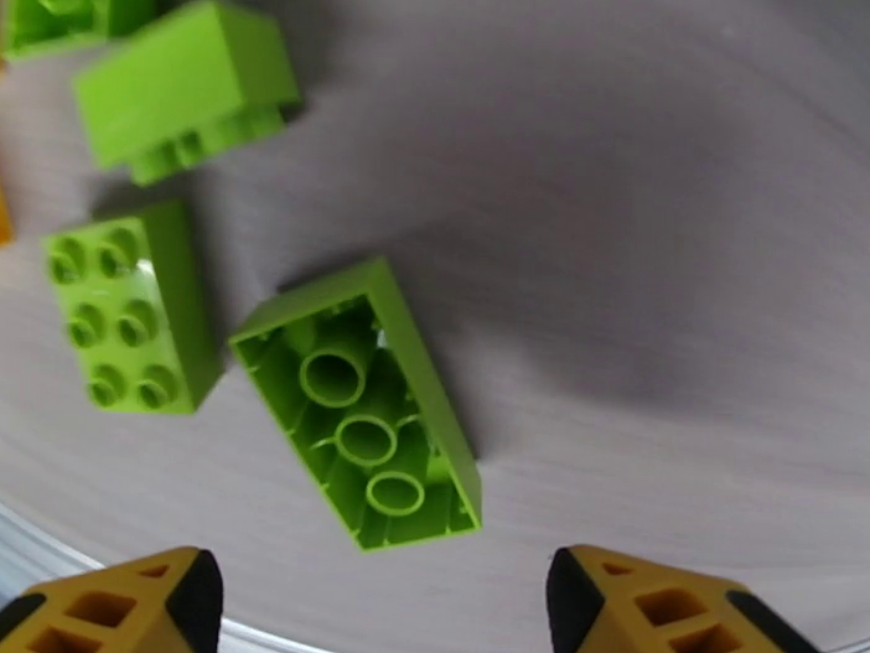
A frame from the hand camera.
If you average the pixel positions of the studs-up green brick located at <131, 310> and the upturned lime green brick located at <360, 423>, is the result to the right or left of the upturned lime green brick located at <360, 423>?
left

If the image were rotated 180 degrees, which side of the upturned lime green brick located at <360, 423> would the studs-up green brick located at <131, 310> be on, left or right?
right

